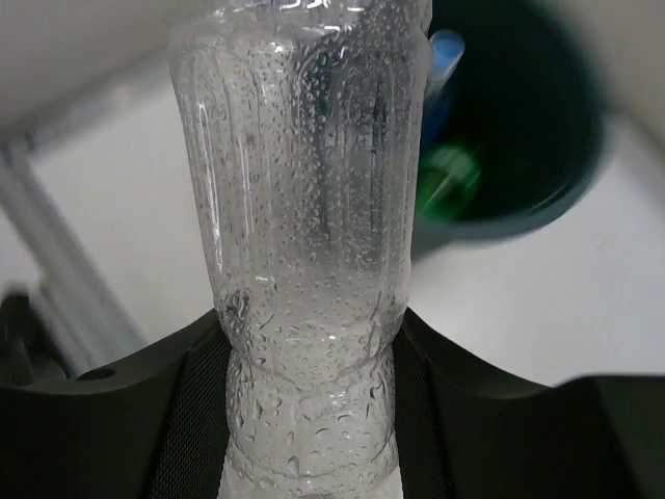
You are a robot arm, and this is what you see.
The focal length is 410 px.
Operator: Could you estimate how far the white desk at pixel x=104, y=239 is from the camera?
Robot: About 466 millimetres.
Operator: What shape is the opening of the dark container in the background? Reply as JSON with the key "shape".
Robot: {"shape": "round"}
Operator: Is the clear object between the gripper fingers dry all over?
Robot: No, it has droplets on it.
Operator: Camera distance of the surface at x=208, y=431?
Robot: Depth: 104 millimetres.
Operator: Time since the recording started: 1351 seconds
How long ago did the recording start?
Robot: The recording started 1351 seconds ago.
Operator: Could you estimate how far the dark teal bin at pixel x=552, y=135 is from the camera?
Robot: Approximately 332 millimetres.
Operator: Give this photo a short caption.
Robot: Gripper around a wet, clear plastic bottle
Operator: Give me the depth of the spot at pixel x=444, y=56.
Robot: Around 314 millimetres.
